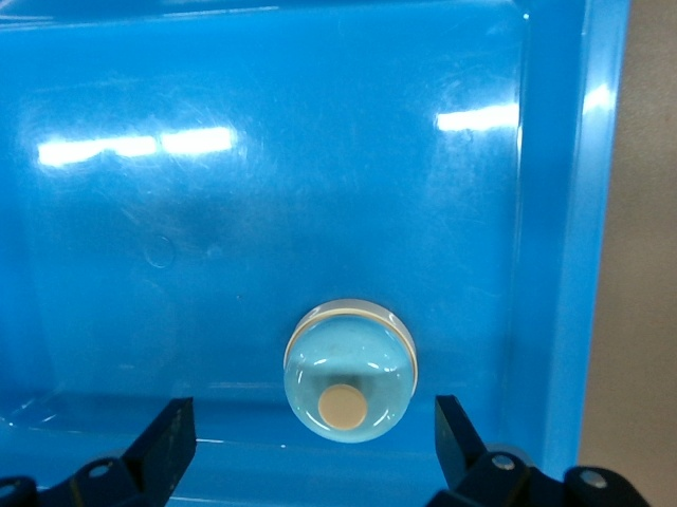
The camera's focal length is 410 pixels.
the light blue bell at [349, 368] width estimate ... 6.0cm
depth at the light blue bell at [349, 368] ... 16.9cm
